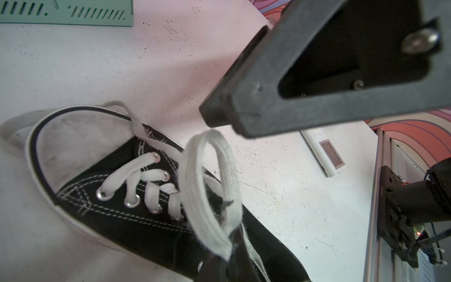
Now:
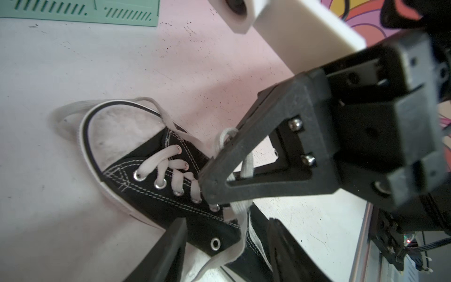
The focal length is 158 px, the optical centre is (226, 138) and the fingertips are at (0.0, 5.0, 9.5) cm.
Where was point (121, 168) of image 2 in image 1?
[79, 186]
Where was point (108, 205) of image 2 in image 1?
[70, 234]
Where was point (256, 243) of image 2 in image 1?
[254, 259]
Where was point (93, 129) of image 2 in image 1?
[43, 142]
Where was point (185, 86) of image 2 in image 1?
[166, 88]
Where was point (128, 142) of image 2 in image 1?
[90, 154]
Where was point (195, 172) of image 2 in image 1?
[177, 183]
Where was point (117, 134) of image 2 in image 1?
[75, 145]
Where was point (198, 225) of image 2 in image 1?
[180, 247]
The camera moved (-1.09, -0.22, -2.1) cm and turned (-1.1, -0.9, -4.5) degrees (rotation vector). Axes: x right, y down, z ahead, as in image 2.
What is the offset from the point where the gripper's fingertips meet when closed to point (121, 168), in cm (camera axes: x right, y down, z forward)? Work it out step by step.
Same point in image 1: (79, 186)
Lens distortion: small
Without the rotation = (79, 186) rotated by (1.1, 0.9, 4.5) degrees = (81, 171)
Parallax in x = 81 - 121 = -40 px
Pixels from centre = 81 - 226 = -145 px
Depth = (focal length * move right - pixels from centre * move ahead) / parallax = (158 * (-1.09) - (-145) * (-2.1)) / (-40) = (-172.22 - 304.5) / (-40) = -476.72 / (-40) = 11.9 cm
Right of the camera ≈ -7.9 cm
Down from the camera ≈ 2.1 cm
Offset = (right, down, depth) - fingertips = (-7.9, 2.1, 11.9) - (0.0, 5.0, 9.5) = (-7.9, -2.9, 2.4) cm
If I closed now, would that point be between the fingertips? no
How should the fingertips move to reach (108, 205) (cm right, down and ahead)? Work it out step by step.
Same point in image 1: (70, 234)
Lens distortion: small
Without the rotation = (70, 234) rotated by (1.1, 0.9, 4.5) degrees = (70, 216)
Parallax in x = 70 - 108 = -38 px
Pixels from centre = 70 - 226 = -156 px
Depth = (focal length * move right - pixels from centre * move ahead) / parallax = (158 * (-1.09) - (-156) * (-2.1)) / (-38) = (-172.22 - 327.6) / (-38) = -499.82 / (-38) = 13.2 cm
Right of the camera ≈ -9.9 cm
Down from the camera ≈ 5.2 cm
Offset = (right, down, depth) - fingertips = (-9.9, 5.2, 13.2) - (0.0, 5.0, 9.5) = (-9.9, 0.2, 3.7) cm
If I closed now, would that point be between the fingertips? no
